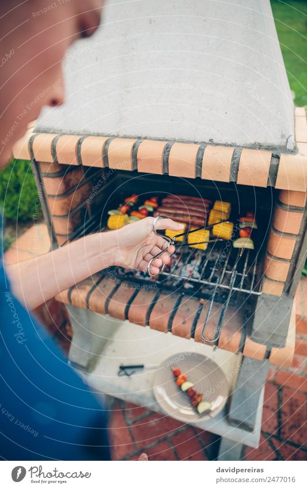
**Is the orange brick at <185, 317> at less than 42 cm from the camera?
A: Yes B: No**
B

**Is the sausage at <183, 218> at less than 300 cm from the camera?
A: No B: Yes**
B

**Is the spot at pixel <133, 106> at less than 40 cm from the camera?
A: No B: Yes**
A

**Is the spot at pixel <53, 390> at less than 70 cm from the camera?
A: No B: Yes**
A

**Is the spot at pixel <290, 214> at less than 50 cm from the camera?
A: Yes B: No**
B

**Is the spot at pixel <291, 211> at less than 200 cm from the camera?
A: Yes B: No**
A

